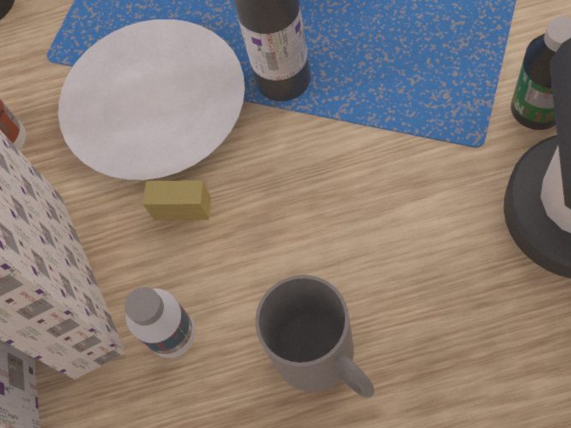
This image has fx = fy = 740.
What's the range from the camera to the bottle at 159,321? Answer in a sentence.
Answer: The bottle at 159,321 sits about 0.625 meters away.
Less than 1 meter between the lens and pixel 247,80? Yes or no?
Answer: Yes.
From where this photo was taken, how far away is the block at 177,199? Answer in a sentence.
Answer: The camera is 0.717 meters from the block at 177,199.
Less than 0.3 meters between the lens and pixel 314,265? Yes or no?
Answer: No.
